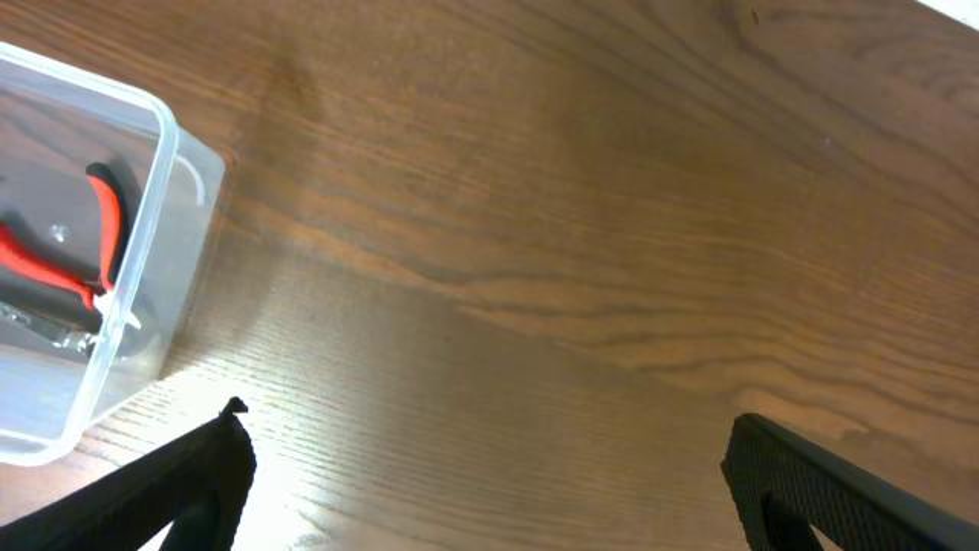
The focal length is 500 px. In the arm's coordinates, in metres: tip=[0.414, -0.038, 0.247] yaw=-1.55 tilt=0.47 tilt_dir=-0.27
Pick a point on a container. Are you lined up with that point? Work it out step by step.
Container: pixel (80, 120)
Where the gripper would land: (434, 329)
Gap right in the image ~ -0.230 m
Gap up in the image ~ 0.137 m
Image right, in the arm's axes = (cos(yaw), sin(yaw)) = (cos(-1.55), sin(-1.55)) = (0.021, -1.000)
Image up, in the arm's axes = (-sin(yaw), cos(yaw)) = (1.000, 0.021)
Move = gap right * image right + gap up * image up = -0.230 * (0.021, -1.000) + 0.137 * (1.000, 0.021) = (0.132, 0.233) m
Target = tip + move = (0.414, -0.038) + (0.132, 0.233) = (0.546, 0.195) m
Distance to move = sqrt(0.132**2 + 0.233**2) = 0.268 m
Lined up (within 0.02 m)? 0.268 >= 0.02, so no
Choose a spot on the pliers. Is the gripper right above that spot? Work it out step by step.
Pliers: pixel (97, 296)
Where the gripper would land: (434, 329)
Gap right in the image ~ -0.216 m
Gap up in the image ~ 0.023 m
Image right, in the arm's axes = (cos(yaw), sin(yaw)) = (cos(-1.55), sin(-1.55)) = (0.021, -1.000)
Image up, in the arm's axes = (-sin(yaw), cos(yaw)) = (1.000, 0.021)
Move = gap right * image right + gap up * image up = -0.216 * (0.021, -1.000) + 0.023 * (1.000, 0.021) = (0.018, 0.216) m
Target = tip + move = (0.414, -0.038) + (0.018, 0.216) = (0.432, 0.178) m
Distance to move = sqrt(0.018**2 + 0.216**2) = 0.217 m
Lined up (within 0.02 m)? 0.217 >= 0.02, so no
